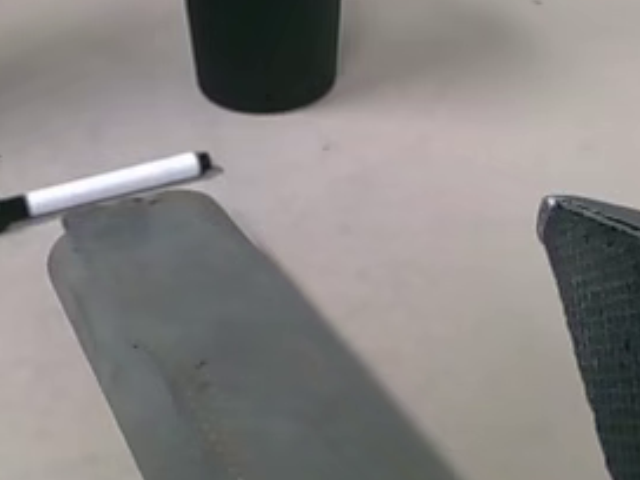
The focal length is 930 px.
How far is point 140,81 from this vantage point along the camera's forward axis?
41.5 centimetres

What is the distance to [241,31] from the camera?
1.226ft

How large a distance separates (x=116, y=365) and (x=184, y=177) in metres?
0.128

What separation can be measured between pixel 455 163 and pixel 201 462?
0.598 ft

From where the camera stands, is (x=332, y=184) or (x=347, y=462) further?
(x=332, y=184)

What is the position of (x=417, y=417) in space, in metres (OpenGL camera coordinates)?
(0.024, -0.046, -0.252)

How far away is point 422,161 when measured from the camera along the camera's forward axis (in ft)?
1.170

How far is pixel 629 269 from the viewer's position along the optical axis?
0.300ft

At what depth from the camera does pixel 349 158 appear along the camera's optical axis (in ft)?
1.182

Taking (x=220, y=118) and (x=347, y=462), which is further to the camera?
(x=220, y=118)

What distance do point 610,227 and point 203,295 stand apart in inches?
6.90

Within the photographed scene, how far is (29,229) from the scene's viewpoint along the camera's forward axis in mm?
327

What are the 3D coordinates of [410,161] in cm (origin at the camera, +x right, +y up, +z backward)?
(3.2, 3.0, -35.7)

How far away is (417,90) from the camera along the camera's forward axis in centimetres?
40.2

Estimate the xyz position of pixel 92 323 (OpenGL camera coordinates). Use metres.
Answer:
(-0.062, -0.023, -0.251)

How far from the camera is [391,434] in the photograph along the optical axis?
215 millimetres

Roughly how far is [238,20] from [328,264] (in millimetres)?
119

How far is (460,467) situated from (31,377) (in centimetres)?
12.2

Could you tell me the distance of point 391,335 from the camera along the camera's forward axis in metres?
0.281
